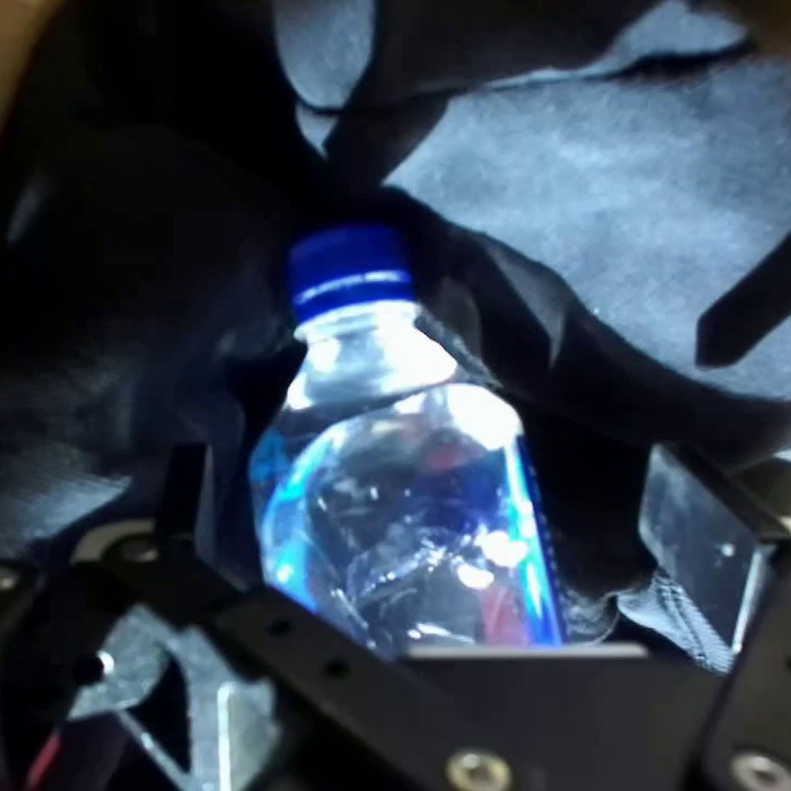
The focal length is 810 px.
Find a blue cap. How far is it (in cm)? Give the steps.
Location: (348, 267)
Edges: (286, 284), (409, 257)
Apparent size = sqrt((409 - 286)^2 + (284 - 257)^2) = 126 px
Physical size ≈ 2.7 cm
Depth = focal length * physical size / apparent size = 810 * 2.7 / 126 = 17.4 cm
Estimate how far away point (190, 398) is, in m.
0.173
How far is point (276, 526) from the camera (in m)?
0.170
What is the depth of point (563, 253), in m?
0.166
